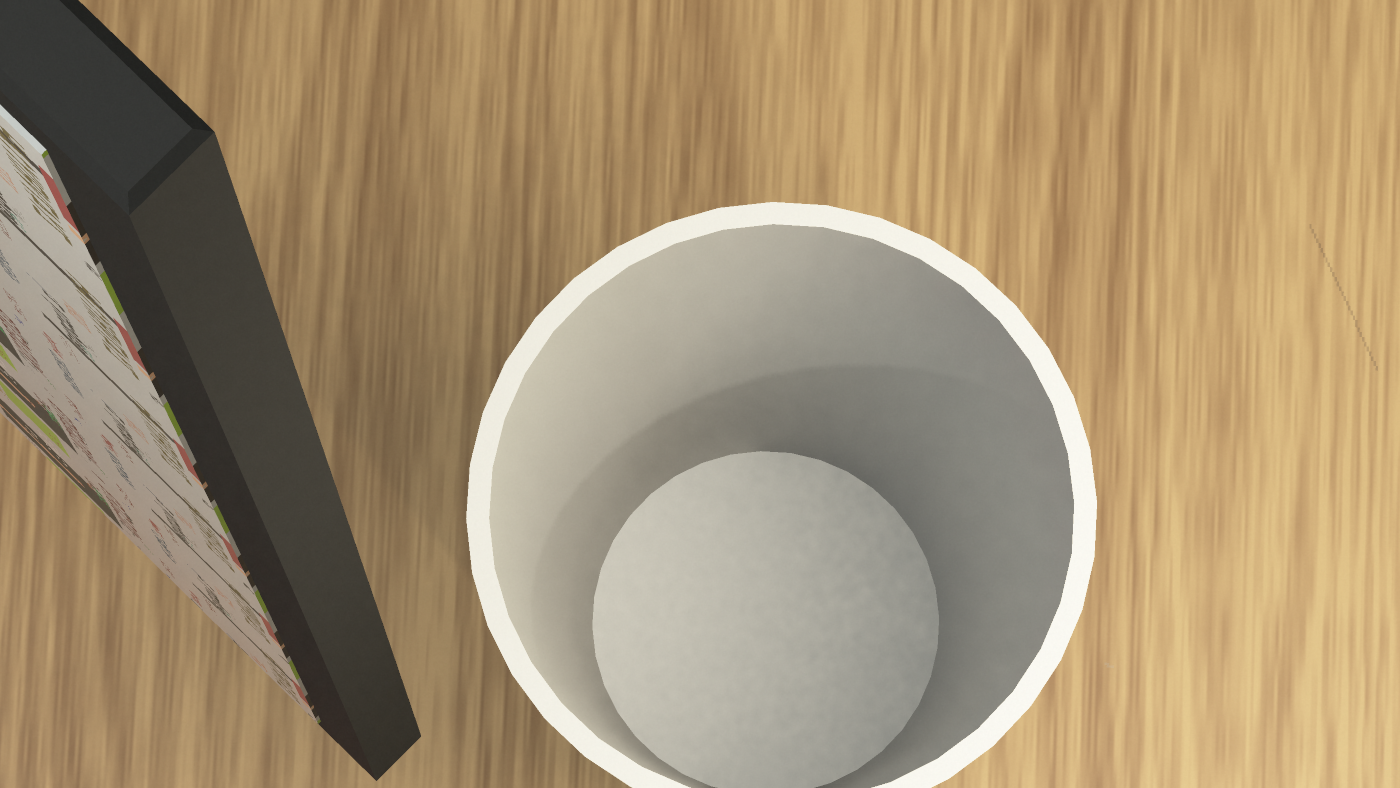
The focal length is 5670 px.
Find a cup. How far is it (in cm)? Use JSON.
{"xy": [781, 506], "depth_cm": 85.3}
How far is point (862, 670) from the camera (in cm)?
84.8
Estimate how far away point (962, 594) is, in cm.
82.9
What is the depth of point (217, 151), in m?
0.382
